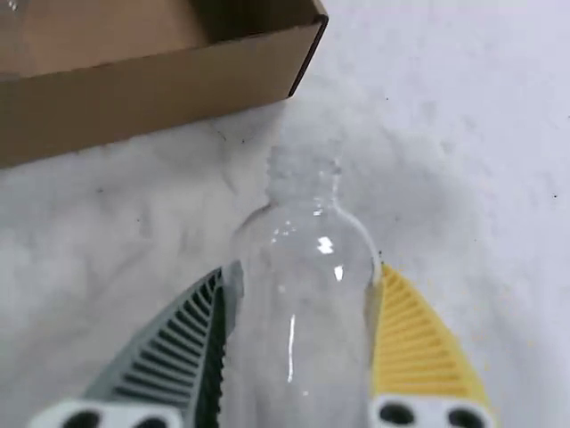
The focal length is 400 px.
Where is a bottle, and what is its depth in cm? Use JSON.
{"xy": [297, 352], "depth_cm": 12.4}
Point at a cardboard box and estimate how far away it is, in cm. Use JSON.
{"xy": [101, 71], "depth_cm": 12.9}
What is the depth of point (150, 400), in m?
0.096
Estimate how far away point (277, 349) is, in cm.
12.5
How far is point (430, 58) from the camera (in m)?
0.245
